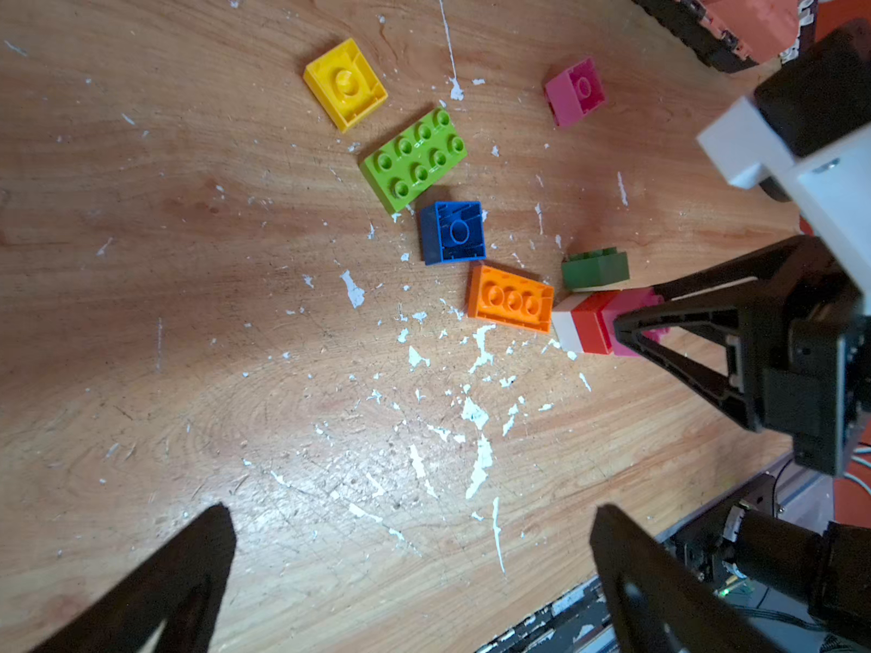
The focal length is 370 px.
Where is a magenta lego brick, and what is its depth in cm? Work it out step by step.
Position in the image: (576, 96)
Edges: (550, 106), (600, 80)
Size in pixels = sqrt((600 - 550)^2 + (106 - 80)^2) = 56 px
Physical size: about 4.0 cm
Distance from the camera = focal length * physical size / size in pixels = 370 * 4.0 / 56 = 26.4 cm
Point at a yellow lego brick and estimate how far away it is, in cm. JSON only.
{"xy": [341, 78], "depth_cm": 19.4}
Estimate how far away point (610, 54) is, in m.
0.31
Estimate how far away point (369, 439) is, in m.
0.21
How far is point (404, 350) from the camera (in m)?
0.22
